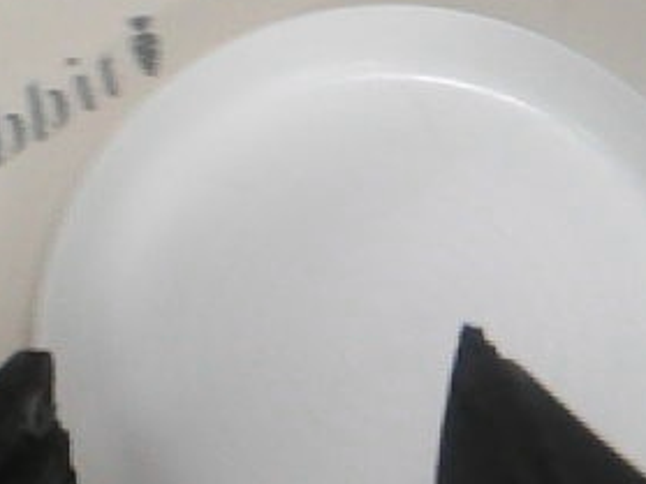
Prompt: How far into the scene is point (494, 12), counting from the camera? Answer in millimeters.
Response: I'd estimate 337 mm.

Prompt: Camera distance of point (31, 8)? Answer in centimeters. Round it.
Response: About 32 cm.

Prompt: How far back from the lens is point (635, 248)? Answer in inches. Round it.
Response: Estimated at 12 in.

